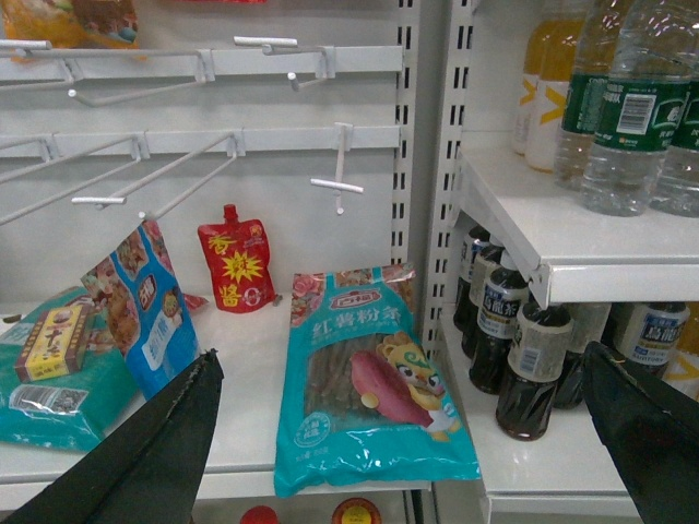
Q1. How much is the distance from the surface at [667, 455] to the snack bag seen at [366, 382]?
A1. 43.1 cm

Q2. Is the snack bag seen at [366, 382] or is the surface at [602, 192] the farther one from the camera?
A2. The snack bag seen at [366, 382]

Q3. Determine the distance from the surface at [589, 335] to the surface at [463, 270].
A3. 21.8 cm

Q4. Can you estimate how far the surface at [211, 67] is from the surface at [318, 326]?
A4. 36.5 cm

